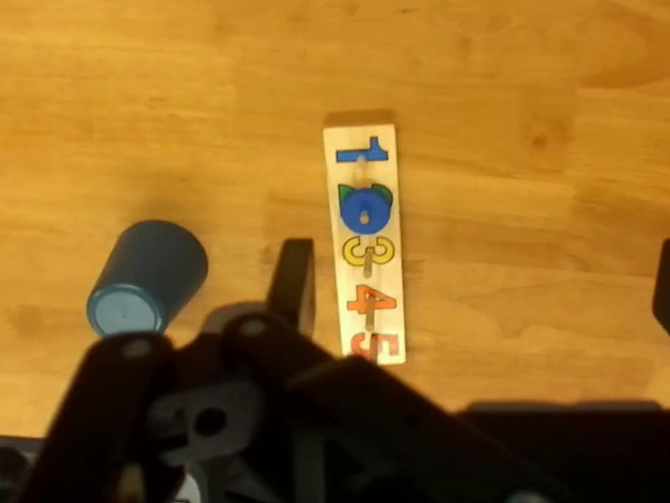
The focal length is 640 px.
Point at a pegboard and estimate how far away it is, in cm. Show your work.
Pixel: (381, 275)
Endpoints: (333, 243), (400, 240)
Size in the image = √((400 - 333)² + (243 - 240)²) = 67 px
True size ≈ 5.5 cm
Distance = focal length × true size / size in the image = 640 × 5.5 / 67 = 52.5 cm
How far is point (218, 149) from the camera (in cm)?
50.0
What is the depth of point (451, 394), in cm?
58.2
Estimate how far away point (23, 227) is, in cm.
52.8
